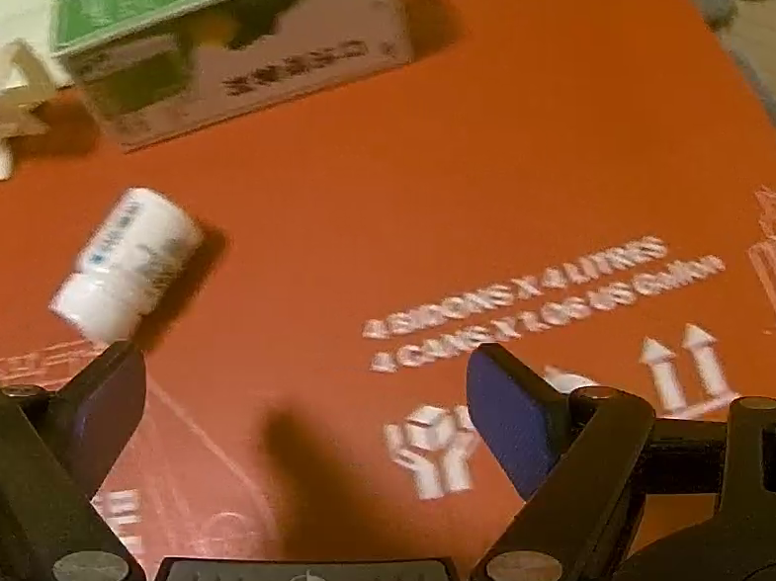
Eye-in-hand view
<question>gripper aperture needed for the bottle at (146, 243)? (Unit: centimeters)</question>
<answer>2.8 cm</answer>
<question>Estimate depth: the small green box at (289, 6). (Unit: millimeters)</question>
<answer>236 mm</answer>
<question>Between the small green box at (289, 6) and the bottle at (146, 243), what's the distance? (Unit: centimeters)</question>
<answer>8.8 cm</answer>
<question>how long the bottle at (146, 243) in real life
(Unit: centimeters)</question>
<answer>4.8 cm</answer>
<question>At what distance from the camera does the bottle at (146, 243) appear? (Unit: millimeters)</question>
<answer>219 mm</answer>
